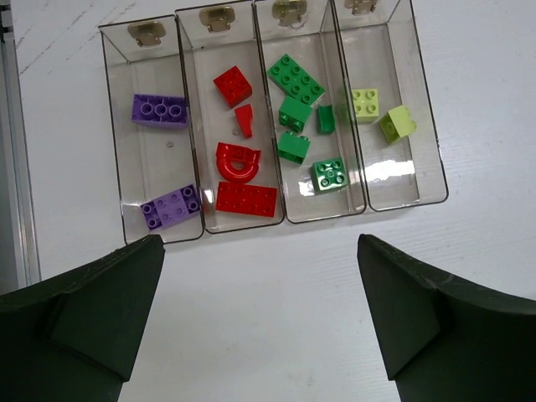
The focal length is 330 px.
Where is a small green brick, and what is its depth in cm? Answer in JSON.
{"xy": [286, 73], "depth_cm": 37.2}
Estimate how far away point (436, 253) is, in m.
0.365
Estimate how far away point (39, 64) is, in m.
0.392
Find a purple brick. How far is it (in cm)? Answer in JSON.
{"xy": [153, 110], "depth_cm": 36.1}
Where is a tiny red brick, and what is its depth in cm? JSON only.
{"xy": [233, 85], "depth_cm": 36.2}
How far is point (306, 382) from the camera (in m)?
0.356
